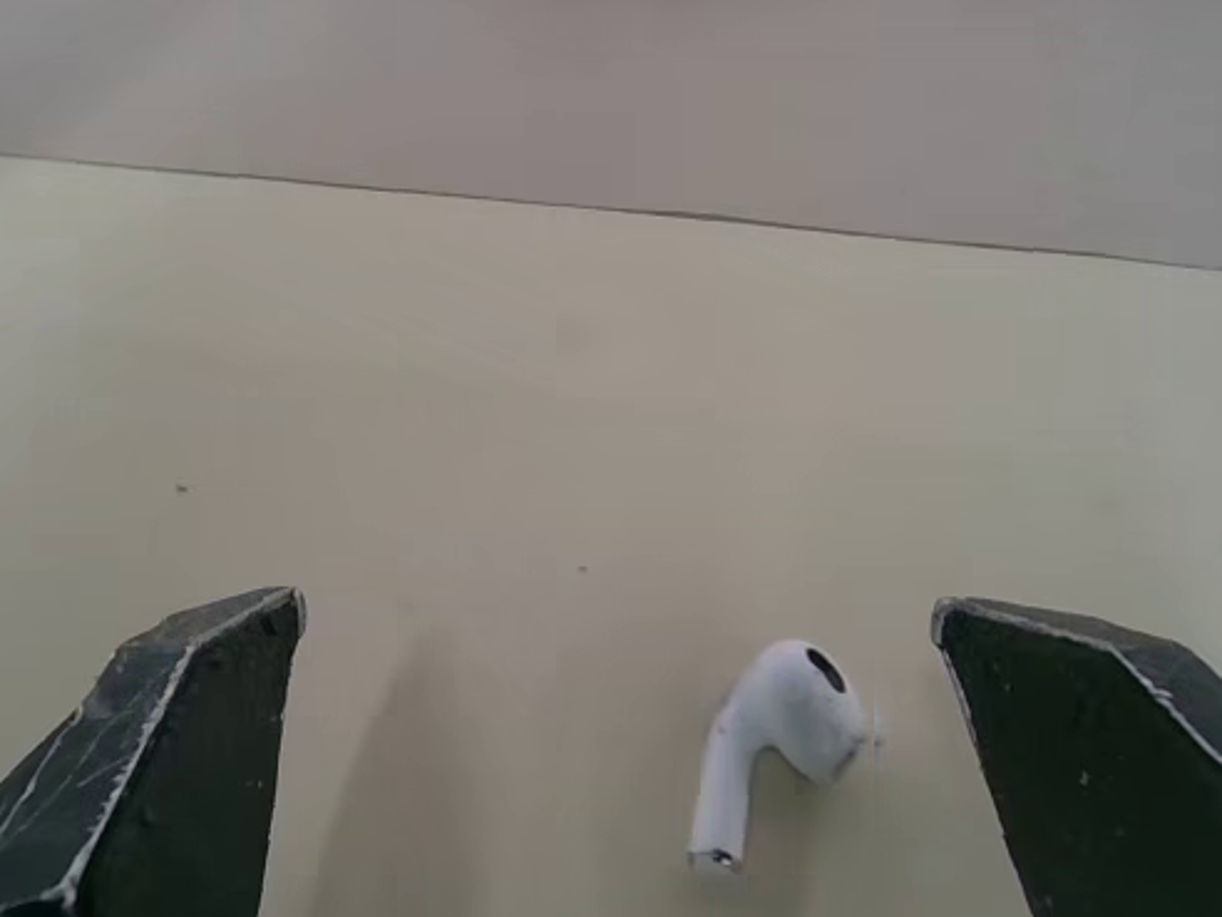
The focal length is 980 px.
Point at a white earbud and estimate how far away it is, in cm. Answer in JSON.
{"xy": [791, 704], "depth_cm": 11.0}
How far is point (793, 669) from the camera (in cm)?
11.1
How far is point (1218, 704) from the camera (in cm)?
6.9
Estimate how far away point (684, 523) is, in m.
0.134
